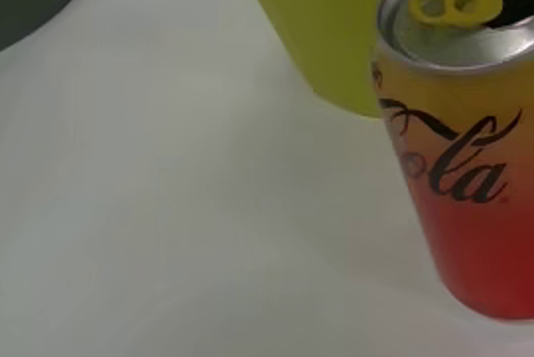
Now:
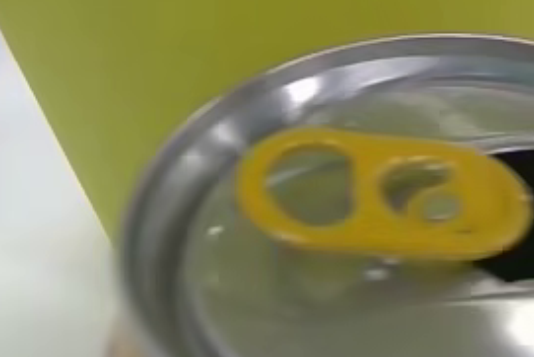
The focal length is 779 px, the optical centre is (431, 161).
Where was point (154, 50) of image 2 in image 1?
out of view
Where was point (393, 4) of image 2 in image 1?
out of view
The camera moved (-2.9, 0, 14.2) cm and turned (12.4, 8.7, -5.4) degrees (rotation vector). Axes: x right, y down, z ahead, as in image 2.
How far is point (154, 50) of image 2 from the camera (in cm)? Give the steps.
Same point in image 1: out of view, so can't triangulate
Estimated depth ≈ 14.4 cm
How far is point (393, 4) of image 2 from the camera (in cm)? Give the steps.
Same point in image 1: out of view, so can't triangulate
Estimated depth ≈ 13.8 cm
